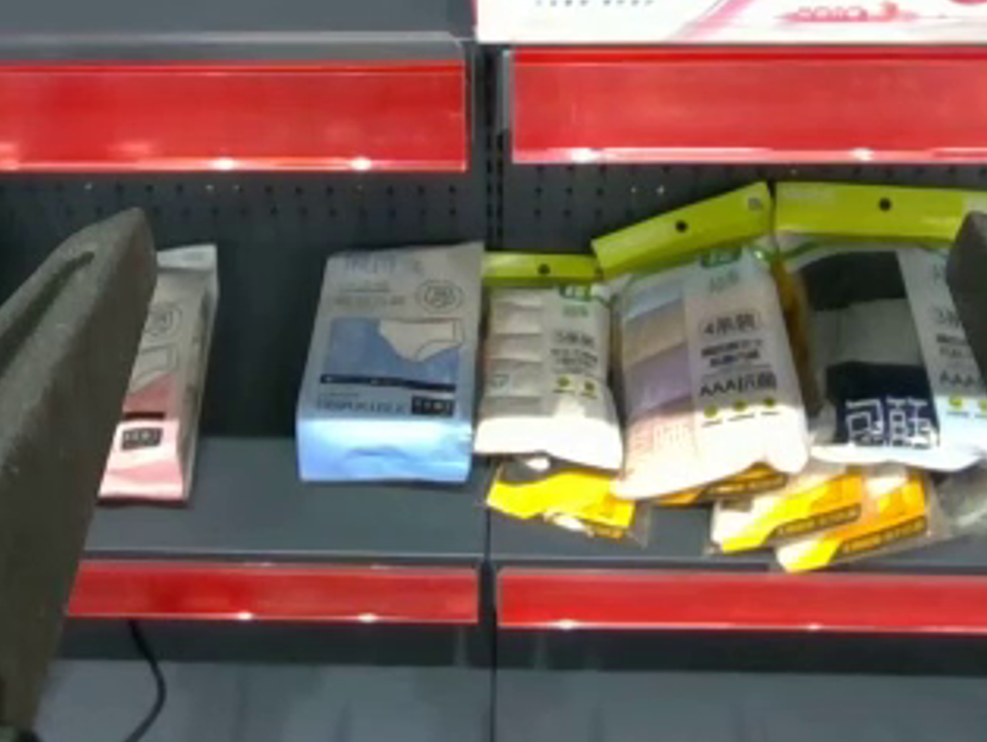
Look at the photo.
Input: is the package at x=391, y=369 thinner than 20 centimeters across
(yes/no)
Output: Yes.
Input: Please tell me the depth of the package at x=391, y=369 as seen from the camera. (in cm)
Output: 72.5
